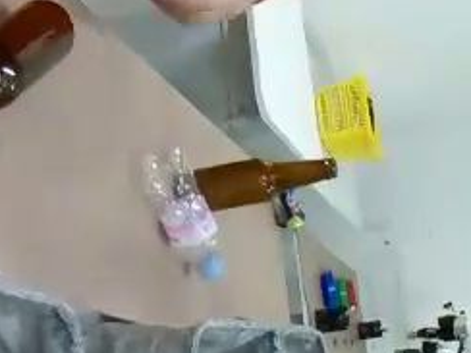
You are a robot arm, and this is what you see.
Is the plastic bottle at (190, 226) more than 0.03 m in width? Yes
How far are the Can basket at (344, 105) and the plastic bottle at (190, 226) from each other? Approx. 1.70 m
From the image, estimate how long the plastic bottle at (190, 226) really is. Approx. 0.16 m
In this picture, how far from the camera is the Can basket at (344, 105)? Approx. 2.40 m
